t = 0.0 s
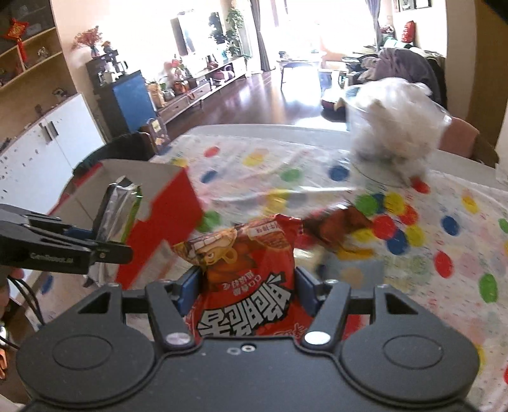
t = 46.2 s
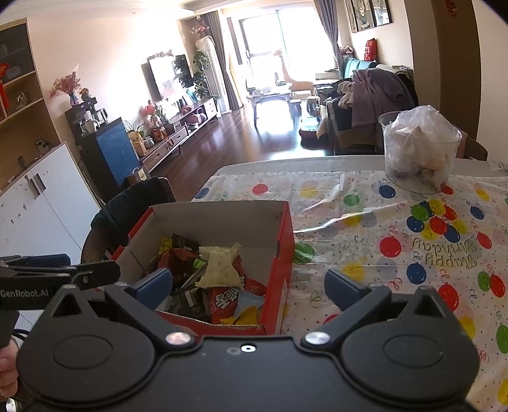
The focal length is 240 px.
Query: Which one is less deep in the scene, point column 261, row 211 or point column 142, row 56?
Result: point column 261, row 211
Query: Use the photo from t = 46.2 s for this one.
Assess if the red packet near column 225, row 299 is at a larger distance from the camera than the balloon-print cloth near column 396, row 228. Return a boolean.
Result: false
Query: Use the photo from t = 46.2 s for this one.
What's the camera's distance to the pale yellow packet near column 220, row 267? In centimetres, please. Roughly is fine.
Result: 33
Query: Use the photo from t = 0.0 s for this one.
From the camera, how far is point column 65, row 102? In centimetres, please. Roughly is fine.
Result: 133
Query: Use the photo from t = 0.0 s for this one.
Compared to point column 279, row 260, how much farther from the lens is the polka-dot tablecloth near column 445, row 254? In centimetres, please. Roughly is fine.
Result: 14
